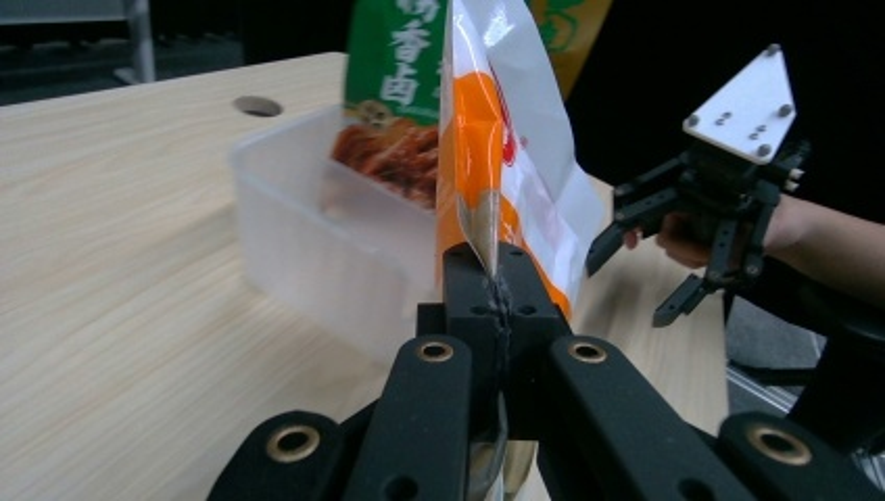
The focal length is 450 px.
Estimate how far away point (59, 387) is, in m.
0.217
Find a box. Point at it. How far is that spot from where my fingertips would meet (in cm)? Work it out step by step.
Where the fingertips would meet: at (481, 280), depth ≈ 11.4 cm
Box: at (337, 239), depth ≈ 22.6 cm
Ahead = object depth - fingertip depth = 22.6 - 11.4 = 11.2 cm
Right of the fingertips ≈ -6.2 cm
Down from the fingertips ≈ -1.3 cm
Distance = √(ahead² + right² + down²) = √(11.2² + (-6.2)² + (-1.3)²) = 12.9 cm
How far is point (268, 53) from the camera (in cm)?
150.8
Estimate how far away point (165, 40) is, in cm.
204.1
